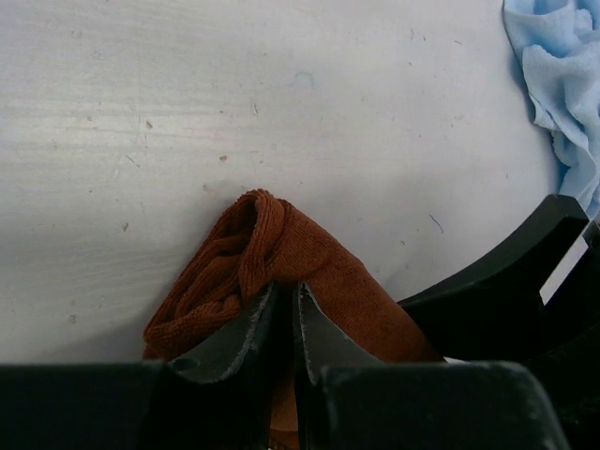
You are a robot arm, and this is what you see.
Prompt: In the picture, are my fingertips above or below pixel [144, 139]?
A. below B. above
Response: A

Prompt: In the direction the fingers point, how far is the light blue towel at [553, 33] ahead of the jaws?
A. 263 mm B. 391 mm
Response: A

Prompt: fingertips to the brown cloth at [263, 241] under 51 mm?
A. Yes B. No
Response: A

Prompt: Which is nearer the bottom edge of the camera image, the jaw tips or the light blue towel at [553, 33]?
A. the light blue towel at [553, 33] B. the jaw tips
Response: B

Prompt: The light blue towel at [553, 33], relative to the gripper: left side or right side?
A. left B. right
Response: B

